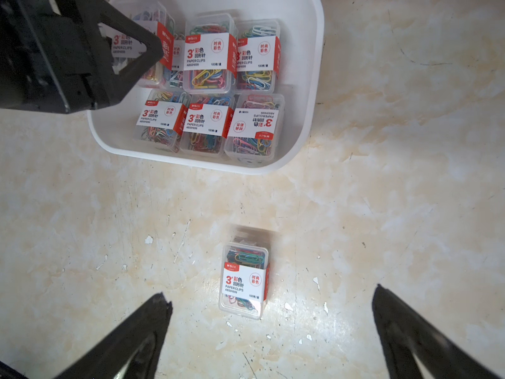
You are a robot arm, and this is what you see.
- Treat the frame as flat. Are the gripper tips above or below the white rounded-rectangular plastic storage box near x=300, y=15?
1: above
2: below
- 2
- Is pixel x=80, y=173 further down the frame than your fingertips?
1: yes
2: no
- 2
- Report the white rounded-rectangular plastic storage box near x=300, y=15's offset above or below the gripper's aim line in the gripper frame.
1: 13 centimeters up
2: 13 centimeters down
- 1
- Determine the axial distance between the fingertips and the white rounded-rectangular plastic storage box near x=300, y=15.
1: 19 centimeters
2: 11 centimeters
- 1
